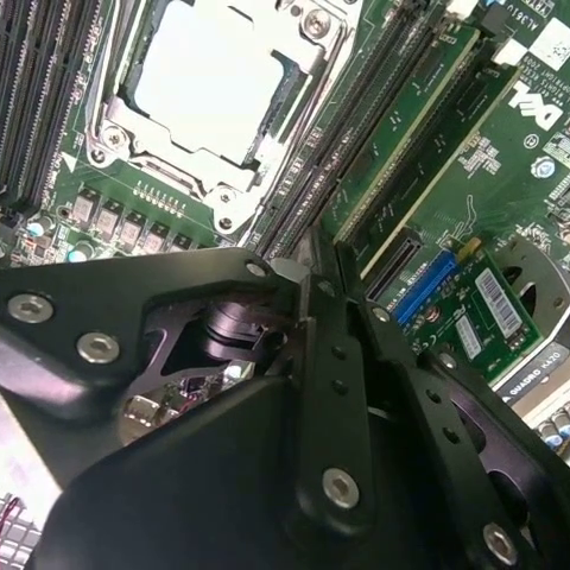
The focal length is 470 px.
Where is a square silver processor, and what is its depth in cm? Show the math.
Location: (228, 88)
Opposite edges: (131, 28), (307, 127)
Apparent size = √((307 − 131)² + (127 − 28)²) = 202 px
Actual size ≈ 6.8 cm
Depth = focal length × actual size / apparent size = 470 × 6.8 / 202 = 15.8 cm
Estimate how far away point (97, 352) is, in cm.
7.0
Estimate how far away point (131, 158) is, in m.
0.180
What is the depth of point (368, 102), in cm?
16.6
